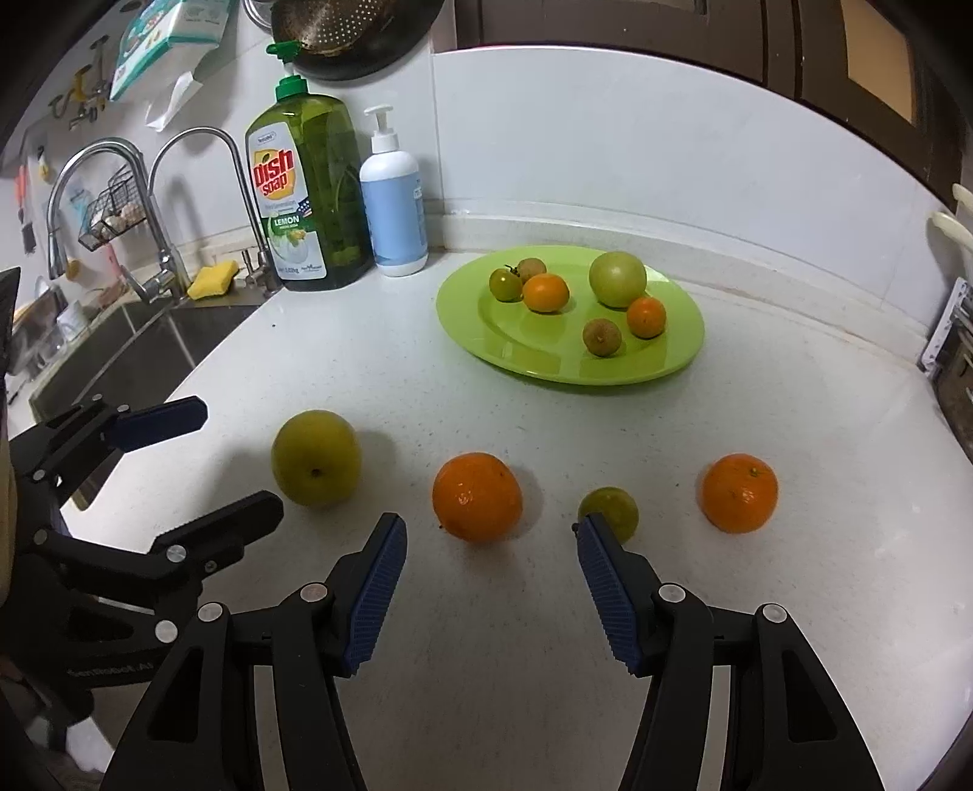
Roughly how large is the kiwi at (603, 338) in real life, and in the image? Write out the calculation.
Physical size ≈ 2.7 cm
Endpoints: (591, 320), (613, 353)
Apparent size = √((613 − 591)² + (353 − 320)²) = 40 px
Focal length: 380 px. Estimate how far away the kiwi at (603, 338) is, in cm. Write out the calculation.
Distance = focal length × physical size / apparent size = 380 × 2.7 / 40 = 25.6 cm
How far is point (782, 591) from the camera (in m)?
0.13
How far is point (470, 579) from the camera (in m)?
0.16
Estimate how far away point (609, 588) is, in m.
0.09
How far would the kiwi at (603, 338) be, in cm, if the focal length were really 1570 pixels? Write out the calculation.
Distance = focal length × physical size / apparent size = 1570 × 2.7 / 40 = 106.0 cm
